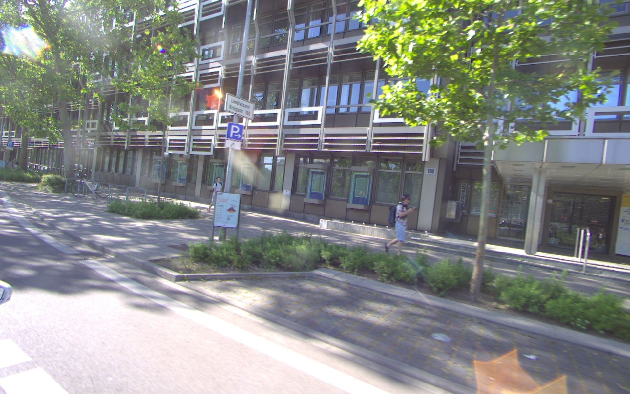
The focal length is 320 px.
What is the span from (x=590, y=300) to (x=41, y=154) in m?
56.7

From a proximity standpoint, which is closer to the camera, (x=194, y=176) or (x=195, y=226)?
(x=195, y=226)

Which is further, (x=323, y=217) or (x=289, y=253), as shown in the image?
(x=323, y=217)

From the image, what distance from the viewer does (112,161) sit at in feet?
93.4

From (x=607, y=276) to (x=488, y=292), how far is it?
16.0 feet

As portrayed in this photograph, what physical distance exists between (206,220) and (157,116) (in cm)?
409

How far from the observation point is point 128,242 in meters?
7.23

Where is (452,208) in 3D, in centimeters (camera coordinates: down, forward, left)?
(13, 1441, -604)

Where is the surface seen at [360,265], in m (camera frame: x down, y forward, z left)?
(1.19, 6.77, -0.92)

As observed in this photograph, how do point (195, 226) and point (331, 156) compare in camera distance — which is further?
point (331, 156)

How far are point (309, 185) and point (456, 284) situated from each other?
11754mm

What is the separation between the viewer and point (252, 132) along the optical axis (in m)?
17.8

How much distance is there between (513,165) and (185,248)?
31.5 ft

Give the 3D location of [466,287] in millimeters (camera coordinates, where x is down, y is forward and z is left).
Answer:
(1483, 6130, -2841)

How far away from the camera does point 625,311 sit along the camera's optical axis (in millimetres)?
5088

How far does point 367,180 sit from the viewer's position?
15.0m

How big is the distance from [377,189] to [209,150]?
39.5 ft

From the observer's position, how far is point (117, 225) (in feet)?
31.0

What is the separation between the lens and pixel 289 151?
17717mm

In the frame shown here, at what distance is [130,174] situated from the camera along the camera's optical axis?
26491 mm

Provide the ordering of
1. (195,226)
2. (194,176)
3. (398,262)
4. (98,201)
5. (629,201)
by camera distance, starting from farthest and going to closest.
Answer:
(194,176)
(98,201)
(629,201)
(195,226)
(398,262)

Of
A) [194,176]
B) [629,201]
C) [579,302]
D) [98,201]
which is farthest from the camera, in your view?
[194,176]

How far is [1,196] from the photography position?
550 inches
